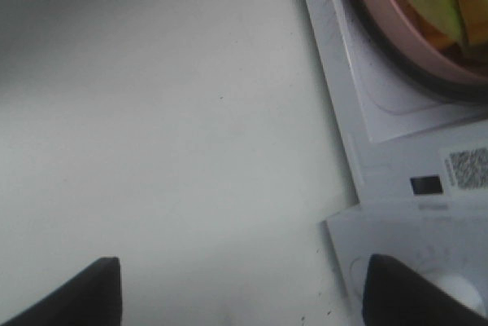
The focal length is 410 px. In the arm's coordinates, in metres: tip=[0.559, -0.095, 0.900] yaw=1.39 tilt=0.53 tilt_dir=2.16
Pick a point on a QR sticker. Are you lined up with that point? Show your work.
QR sticker: pixel (472, 167)
Going straight down, the gripper lands at: (144, 226)
Gap right in the picture ~ 0.124 m
Gap up in the picture ~ 0.037 m
Picture right, in the arm's axes = (cos(yaw), sin(yaw)) = (cos(1.39), sin(1.39)) = (0.180, 0.984)
Picture up, in the arm's axes = (-sin(yaw), cos(yaw)) = (-0.984, 0.180)
Move = gap right * picture right + gap up * picture up = 0.124 * (0.180, 0.984) + 0.037 * (-0.984, 0.180) = (-0.014, 0.129) m
Target = tip + move = (0.559, -0.095) + (-0.014, 0.129) = (0.545, 0.034) m
Distance to move = sqrt((-0.014)**2 + 0.129**2) = 0.130 m
Lined up (within 0.02 m)? 0.130 >= 0.02, so no
